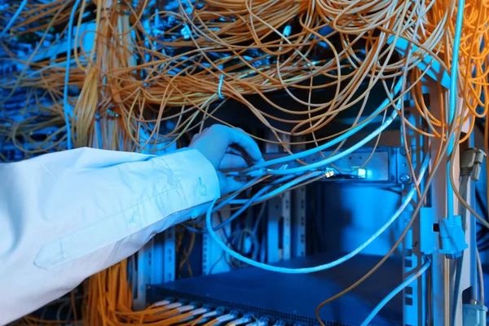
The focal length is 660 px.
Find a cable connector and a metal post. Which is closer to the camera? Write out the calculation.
Cable connector: pixel (451, 237), depth ≈ 90.5 cm
Metal post: pixel (279, 218), depth ≈ 156.7 cm
Comparison: 90.5 < 156.7
Closer to the camera: cable connector
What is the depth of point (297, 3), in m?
1.028
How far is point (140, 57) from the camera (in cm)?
122.9
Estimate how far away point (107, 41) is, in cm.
120.6
